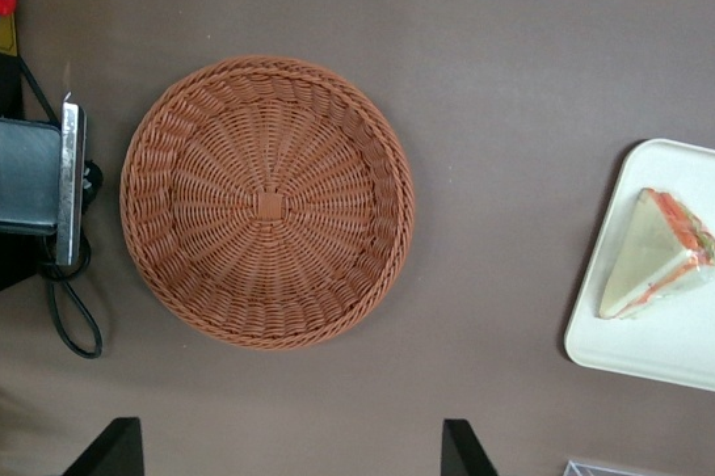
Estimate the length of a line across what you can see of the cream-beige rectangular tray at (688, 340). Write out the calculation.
Actual span: about 27.1 cm
Opposite edges: (655, 379), (699, 147)
Span in pixels = sqrt((699 - 655)^2 + (379 - 147)^2) = 236 px
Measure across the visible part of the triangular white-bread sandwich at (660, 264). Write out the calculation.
Actual span: about 9.4 cm
Opposite edges: (620, 250), (706, 281)
Span in pixels = sqrt((706 - 620)^2 + (281 - 250)^2) = 91 px
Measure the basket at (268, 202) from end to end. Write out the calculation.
Actual span: about 28.9 cm
Opposite edges: (121, 202), (413, 202)
Span in pixels = 413 - 121 = 292 px
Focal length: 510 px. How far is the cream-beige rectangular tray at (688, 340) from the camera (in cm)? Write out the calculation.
Depth = focal length * actual span / span in pixels = 510 * 27.1 / 236 = 58.6 cm
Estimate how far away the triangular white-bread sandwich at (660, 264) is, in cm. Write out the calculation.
Depth = focal length * actual span / span in pixels = 510 * 9.4 / 91 = 52.7 cm
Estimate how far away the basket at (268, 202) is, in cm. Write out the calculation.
Depth = focal length * actual span / span in pixels = 510 * 28.9 / 292 = 50.5 cm
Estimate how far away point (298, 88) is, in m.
0.490
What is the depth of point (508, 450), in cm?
63.6
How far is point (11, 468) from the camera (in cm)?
64.2
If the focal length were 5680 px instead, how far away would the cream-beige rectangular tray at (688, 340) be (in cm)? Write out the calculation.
Depth = focal length * actual span / span in pixels = 5680 * 27.1 / 236 = 652.2 cm
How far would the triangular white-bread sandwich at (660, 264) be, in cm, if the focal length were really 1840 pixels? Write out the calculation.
Depth = focal length * actual span / span in pixels = 1840 * 9.4 / 91 = 190.1 cm
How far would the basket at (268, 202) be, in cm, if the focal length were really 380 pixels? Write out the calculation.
Depth = focal length * actual span / span in pixels = 380 * 28.9 / 292 = 37.6 cm
